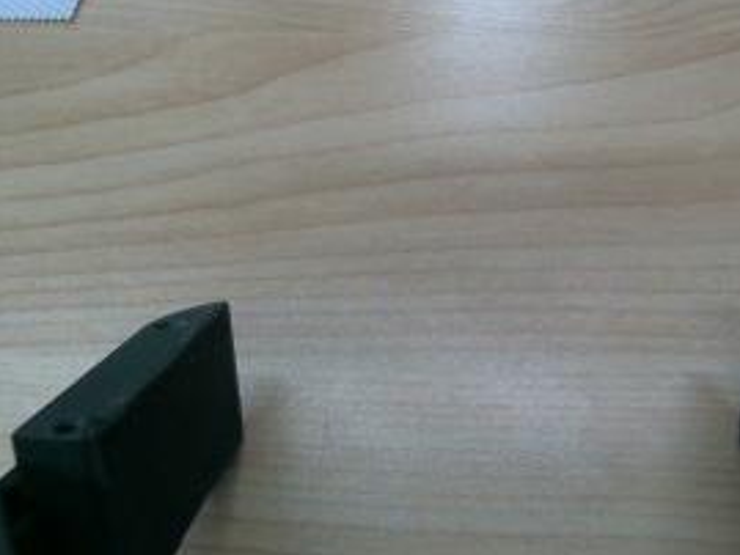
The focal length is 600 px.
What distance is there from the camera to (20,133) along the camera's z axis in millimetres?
143

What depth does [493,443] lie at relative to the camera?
97 millimetres

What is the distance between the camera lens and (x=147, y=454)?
0.067 metres

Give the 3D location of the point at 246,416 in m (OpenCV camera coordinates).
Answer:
(-0.021, 0.024, 0.104)

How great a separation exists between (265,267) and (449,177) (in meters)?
0.042

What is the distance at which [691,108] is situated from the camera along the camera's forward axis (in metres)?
0.128

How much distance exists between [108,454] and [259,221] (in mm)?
69

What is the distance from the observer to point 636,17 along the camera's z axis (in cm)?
14.4

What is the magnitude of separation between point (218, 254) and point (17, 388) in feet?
0.135

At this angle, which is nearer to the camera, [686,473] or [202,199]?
[686,473]

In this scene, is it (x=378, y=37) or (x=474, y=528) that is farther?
(x=378, y=37)

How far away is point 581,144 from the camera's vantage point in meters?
0.126

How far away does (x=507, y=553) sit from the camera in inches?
3.46

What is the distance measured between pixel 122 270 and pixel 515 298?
7.6cm

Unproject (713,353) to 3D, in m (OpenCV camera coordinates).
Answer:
(0.061, 0.013, 0.100)

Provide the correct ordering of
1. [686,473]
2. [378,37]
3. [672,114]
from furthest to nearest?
[378,37] → [672,114] → [686,473]

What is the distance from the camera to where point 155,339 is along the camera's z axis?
3.06 inches

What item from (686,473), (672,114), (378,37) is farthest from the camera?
(378,37)

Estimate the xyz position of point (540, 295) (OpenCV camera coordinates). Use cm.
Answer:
(3.2, 0.3, 10.9)

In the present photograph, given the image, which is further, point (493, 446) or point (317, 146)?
point (317, 146)

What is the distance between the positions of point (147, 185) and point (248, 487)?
0.068m

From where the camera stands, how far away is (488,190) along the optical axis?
0.122 metres
